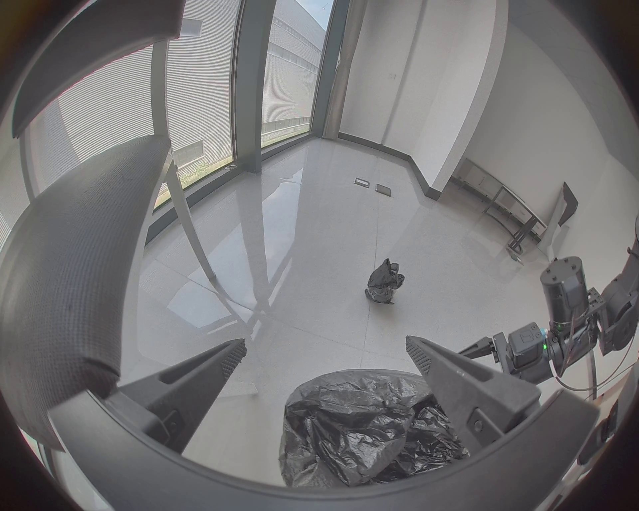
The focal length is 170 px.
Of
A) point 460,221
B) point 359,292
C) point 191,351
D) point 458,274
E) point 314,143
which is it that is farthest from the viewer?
point 314,143

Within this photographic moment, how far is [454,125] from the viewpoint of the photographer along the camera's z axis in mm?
966

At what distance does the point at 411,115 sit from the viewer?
5.668 ft

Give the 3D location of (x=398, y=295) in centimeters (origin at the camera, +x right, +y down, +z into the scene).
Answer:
(28.9, 14.5, 59.7)

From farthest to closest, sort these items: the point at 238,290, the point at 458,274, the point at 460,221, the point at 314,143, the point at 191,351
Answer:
the point at 314,143 > the point at 460,221 > the point at 458,274 > the point at 238,290 > the point at 191,351

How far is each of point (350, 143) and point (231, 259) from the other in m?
2.286

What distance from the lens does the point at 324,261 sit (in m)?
0.642

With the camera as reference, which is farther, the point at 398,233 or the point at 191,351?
the point at 398,233

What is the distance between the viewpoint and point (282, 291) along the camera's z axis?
0.531 m

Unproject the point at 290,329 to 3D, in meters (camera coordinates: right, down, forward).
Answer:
(-0.085, 0.206, 0.458)

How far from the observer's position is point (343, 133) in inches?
84.17

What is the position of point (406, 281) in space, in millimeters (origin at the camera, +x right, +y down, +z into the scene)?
(354, 102, 654)

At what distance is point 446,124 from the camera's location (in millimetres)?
1116

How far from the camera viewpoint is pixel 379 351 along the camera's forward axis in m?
0.454

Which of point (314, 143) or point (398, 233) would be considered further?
point (314, 143)

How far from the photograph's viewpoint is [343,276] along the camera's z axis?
0.611 meters

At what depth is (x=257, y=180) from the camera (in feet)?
3.141

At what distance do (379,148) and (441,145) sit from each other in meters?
1.149

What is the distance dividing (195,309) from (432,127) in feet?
8.342

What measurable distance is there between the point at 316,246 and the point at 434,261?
0.596 meters

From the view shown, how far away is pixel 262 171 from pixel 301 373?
114.9 cm

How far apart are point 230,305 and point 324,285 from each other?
1.000ft

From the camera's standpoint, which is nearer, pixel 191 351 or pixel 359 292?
pixel 191 351
